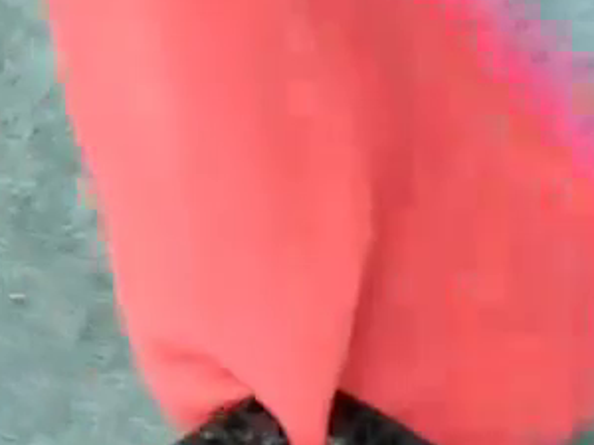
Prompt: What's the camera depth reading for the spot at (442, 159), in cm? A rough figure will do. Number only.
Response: 21

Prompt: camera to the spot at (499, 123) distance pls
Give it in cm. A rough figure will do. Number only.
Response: 22

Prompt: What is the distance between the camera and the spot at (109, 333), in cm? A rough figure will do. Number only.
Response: 25

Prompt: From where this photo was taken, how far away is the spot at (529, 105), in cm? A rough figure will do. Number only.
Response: 22

